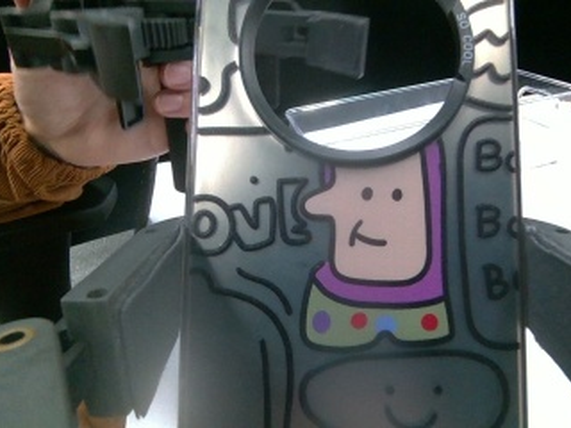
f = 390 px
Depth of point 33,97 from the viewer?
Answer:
Its depth is about 204 millimeters.
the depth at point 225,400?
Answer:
I'd estimate 78 millimeters.
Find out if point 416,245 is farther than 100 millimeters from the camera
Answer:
No.
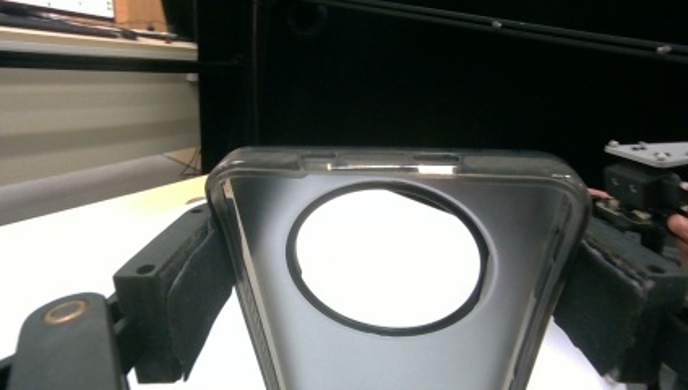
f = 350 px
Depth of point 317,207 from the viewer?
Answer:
Its depth is about 78 millimeters.
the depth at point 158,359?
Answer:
I'd estimate 66 millimeters.
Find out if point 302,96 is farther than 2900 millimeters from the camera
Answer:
No.
